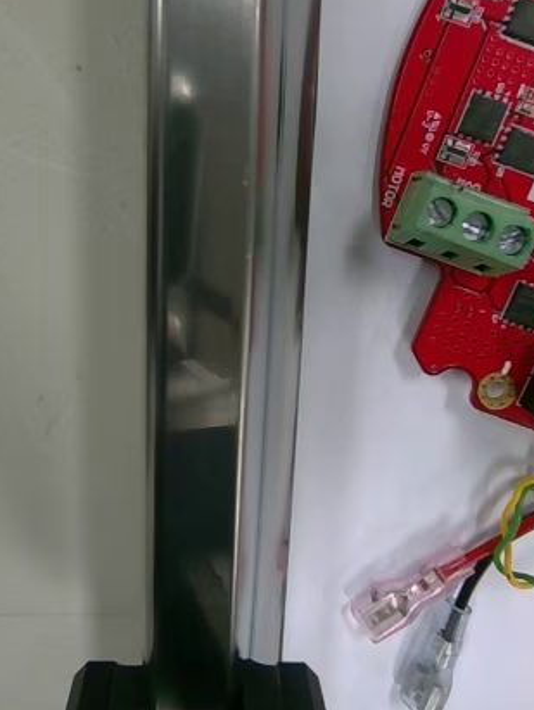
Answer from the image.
**Question:** What's the depth of the point at <192, 69> in this frame? Round it.
**Answer:** Roughly 7 cm

**Question:** Measure the circuit board at <508, 145> to the point at <367, 567>, straight line. Round it.
**Answer:** Roughly 7 cm

**Question:** How long would a straight line from the point at <213, 232> to the point at <234, 534> be? Round it.
**Answer:** Roughly 4 cm

**Question:** the camera and the circuit board at <508, 145> more than 5 cm apart? (yes/no)
**Answer:** Yes

**Question:** Can you measure the point at <192, 69> to the point at <381, 49>? Round it.
**Answer:** Roughly 4 cm

**Question:** Can you tell how far the point at <228, 643> is from the camera? Round it.
**Answer:** Roughly 9 cm

**Question:** I need the actual distance from the point at <228, 643> to the point at <208, 40>, not the on-screen one. Round it.
**Answer:** Roughly 7 cm

**Question:** Estimate depth: the point at <208, 40>. Round it.
**Answer:** Roughly 7 cm

